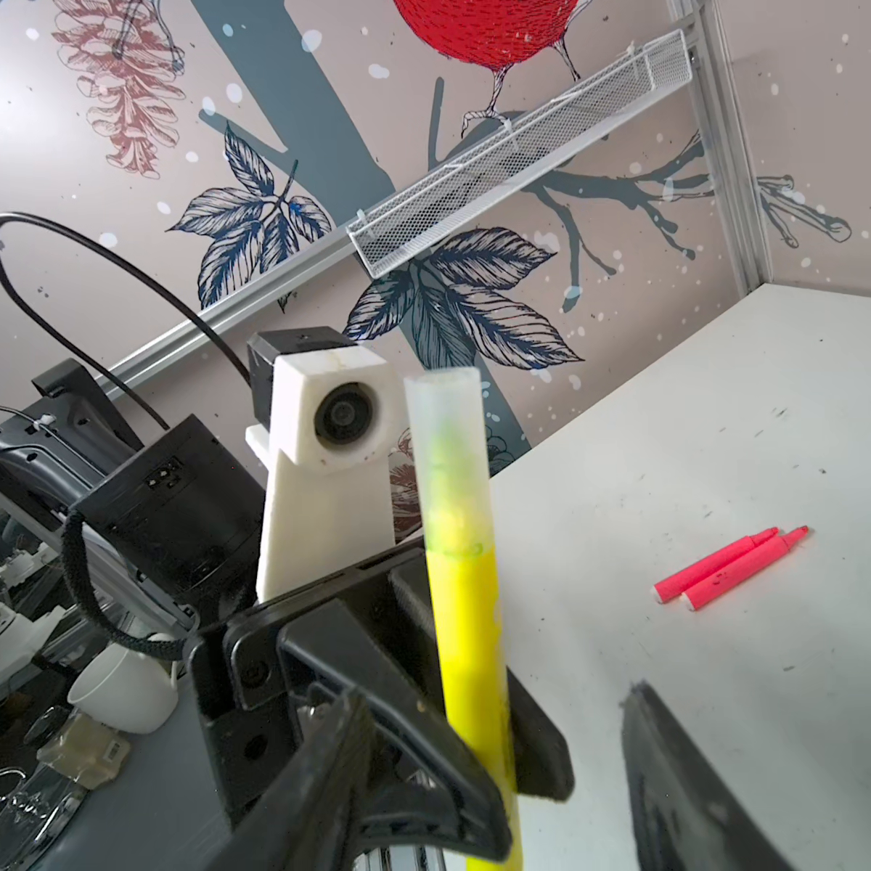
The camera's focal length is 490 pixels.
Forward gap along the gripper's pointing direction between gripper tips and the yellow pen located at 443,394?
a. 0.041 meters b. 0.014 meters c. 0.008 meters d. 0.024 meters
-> d.
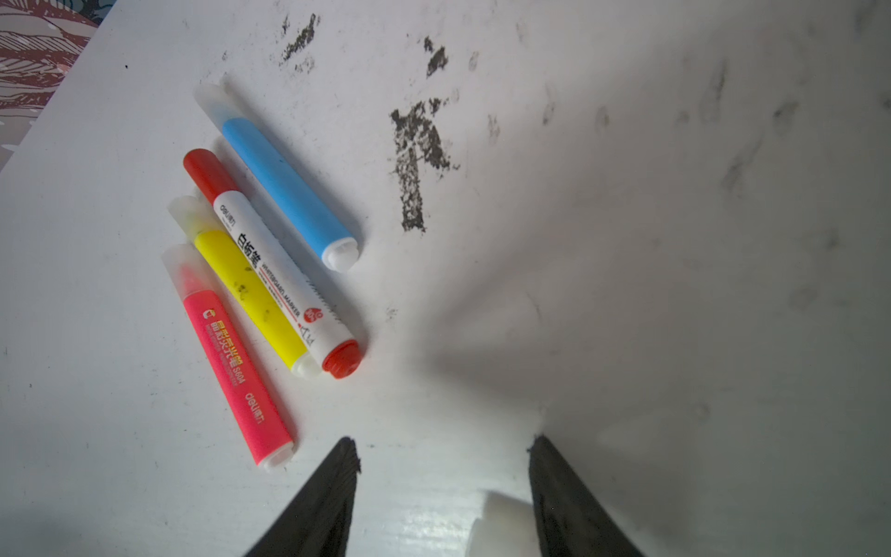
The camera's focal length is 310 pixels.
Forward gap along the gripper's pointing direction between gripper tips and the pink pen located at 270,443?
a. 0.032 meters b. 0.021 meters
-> a.
